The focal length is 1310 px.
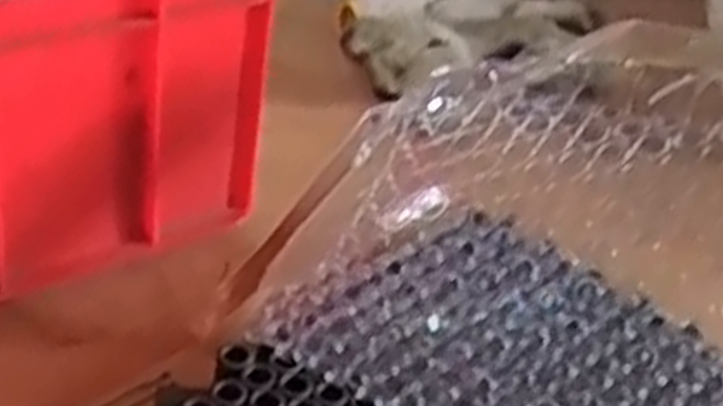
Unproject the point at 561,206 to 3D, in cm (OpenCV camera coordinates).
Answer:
(7.2, 0.1, 46.7)

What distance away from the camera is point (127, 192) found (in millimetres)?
568

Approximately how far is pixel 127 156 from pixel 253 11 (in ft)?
0.268

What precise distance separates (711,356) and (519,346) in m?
0.066

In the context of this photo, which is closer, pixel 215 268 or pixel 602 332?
pixel 602 332

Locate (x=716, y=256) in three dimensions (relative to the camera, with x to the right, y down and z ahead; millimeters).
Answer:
(119, 18, 433)

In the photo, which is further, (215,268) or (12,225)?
(215,268)

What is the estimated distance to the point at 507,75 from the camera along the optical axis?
522 millimetres

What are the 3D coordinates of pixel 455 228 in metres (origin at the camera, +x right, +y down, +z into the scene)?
(0.034, 0.009, 0.474)

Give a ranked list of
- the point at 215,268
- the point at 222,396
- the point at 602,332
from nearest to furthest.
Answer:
the point at 602,332, the point at 222,396, the point at 215,268

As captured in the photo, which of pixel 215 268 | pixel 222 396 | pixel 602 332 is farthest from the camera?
pixel 215 268

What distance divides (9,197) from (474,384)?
20.2 cm

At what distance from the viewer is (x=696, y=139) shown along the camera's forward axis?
45.5cm

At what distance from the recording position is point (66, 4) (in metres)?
0.491

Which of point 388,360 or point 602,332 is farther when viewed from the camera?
point 388,360

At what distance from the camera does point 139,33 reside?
1.718 feet

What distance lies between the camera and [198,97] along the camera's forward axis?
0.581m

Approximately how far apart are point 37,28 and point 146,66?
5.7cm

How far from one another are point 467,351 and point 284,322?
84 millimetres

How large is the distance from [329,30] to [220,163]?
20.9 cm

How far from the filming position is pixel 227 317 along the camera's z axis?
1.765ft

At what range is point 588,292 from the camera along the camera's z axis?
442mm

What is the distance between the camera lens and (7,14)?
478 mm
